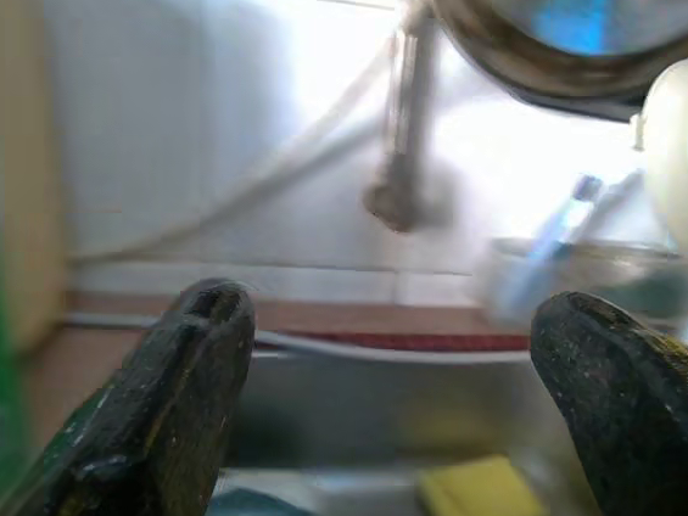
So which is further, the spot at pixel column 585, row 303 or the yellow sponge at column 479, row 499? The yellow sponge at column 479, row 499
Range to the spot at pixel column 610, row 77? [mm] 397 mm
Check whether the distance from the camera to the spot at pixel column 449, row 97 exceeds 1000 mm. Nope
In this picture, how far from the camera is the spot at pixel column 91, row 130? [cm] 42.0 cm
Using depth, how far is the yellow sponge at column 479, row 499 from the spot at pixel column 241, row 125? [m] 0.399 m
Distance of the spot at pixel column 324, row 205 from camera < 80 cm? Yep
